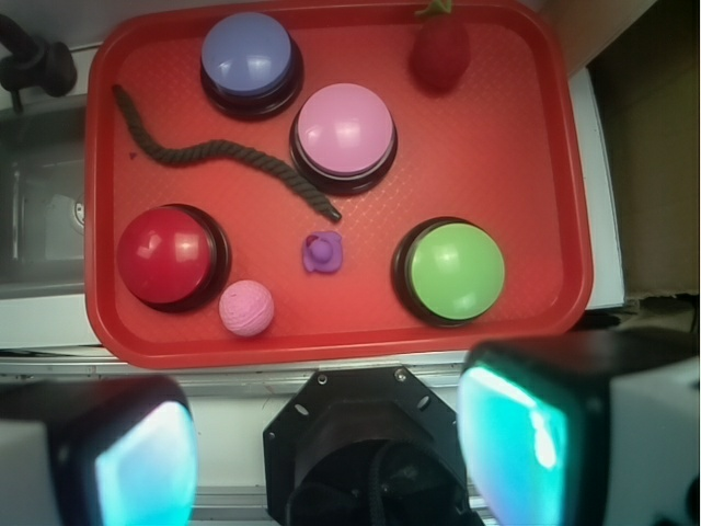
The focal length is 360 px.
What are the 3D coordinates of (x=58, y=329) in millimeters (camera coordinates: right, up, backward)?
(-223, -50, -279)

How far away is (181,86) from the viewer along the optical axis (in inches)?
11.62

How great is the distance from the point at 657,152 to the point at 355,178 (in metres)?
0.246

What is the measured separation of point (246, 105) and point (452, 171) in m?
0.175

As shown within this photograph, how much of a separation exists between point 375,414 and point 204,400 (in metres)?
0.135

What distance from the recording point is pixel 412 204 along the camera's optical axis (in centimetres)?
29.4

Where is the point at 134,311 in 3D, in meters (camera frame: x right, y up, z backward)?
(-0.158, -0.035, -0.282)

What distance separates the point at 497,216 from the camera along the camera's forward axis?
0.296 meters

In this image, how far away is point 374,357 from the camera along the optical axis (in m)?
0.278

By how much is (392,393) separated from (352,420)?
4.5cm

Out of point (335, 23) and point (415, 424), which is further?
point (335, 23)

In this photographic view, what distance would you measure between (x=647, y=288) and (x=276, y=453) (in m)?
0.328

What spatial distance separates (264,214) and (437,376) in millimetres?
188

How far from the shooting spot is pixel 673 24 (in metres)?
0.225

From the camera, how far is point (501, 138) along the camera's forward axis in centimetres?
30.1

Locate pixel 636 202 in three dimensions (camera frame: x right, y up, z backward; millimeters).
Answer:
(260, 56, -289)

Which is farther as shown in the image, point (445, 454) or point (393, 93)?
point (393, 93)

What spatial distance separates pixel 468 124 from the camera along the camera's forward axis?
30.0cm

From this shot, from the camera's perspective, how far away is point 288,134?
295 mm

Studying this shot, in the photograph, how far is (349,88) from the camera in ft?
0.857

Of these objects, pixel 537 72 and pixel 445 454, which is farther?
pixel 537 72
